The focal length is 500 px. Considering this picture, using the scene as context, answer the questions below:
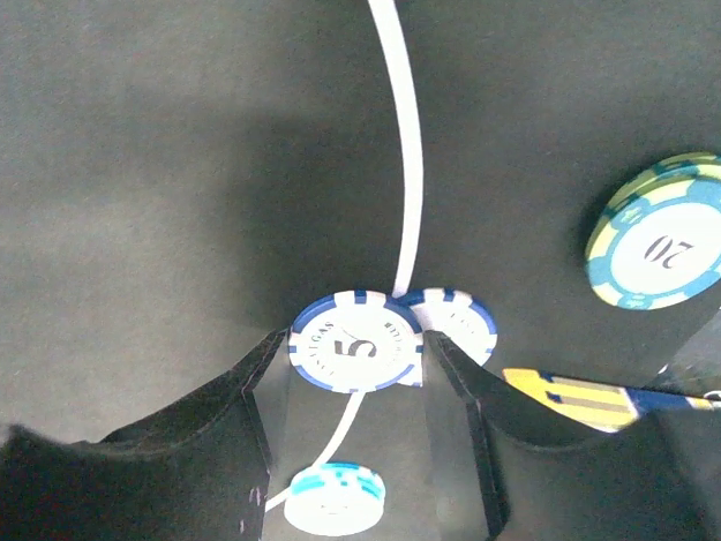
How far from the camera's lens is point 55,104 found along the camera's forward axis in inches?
4.41

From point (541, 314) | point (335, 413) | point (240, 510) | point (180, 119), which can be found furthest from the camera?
point (335, 413)

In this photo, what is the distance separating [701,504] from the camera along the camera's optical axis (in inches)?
1.30

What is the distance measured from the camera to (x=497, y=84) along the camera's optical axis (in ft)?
0.361

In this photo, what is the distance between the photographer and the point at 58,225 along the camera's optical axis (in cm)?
13.1

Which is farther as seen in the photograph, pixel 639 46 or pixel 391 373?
pixel 391 373

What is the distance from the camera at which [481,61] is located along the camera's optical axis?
107mm

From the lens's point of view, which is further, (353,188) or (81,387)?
(81,387)

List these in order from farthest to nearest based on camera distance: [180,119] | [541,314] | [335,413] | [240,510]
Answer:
[335,413] → [541,314] → [180,119] → [240,510]

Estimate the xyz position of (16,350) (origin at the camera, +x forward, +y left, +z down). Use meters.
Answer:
(0.160, 0.110, 0.026)

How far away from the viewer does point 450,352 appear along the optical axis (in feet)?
0.411

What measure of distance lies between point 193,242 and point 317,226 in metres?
0.034

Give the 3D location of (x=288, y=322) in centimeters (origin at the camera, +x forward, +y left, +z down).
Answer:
(15.4, 2.2, 1.6)

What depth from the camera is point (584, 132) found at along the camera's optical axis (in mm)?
117

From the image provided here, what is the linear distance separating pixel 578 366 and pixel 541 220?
0.205ft

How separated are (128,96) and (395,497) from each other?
0.188 meters

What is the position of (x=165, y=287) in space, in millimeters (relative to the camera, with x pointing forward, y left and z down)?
(145, 56, 5)

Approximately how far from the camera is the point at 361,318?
5.70 inches

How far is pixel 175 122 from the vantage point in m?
0.115

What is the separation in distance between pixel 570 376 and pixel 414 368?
5.6cm

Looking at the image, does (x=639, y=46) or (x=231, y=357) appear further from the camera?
(x=231, y=357)

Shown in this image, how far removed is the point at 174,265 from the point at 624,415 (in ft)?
0.486

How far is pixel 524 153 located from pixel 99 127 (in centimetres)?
10.0
